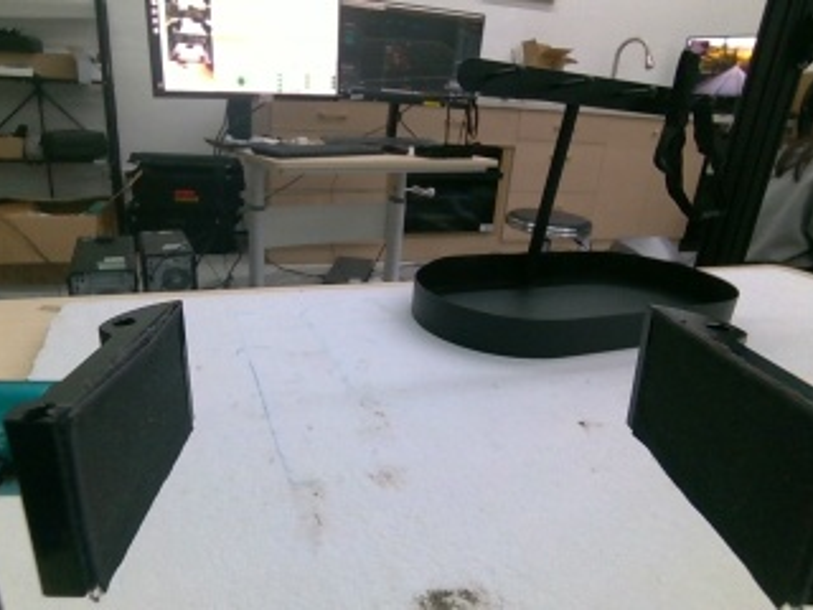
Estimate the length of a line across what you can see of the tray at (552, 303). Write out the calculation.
True size ~ 26.2 cm
Edges: (412, 305), (732, 305)
Size in the image = 732 - 412 = 320 px
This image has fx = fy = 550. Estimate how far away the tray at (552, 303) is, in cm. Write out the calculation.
Depth = focal length * true size / size in the image = 550 * 26.2 / 320 = 45.0 cm
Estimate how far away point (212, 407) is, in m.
0.306
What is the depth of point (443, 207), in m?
2.983
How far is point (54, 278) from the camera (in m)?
2.348
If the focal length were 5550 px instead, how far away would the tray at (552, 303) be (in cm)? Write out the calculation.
Depth = focal length * true size / size in the image = 5550 * 26.2 / 320 = 454.4 cm
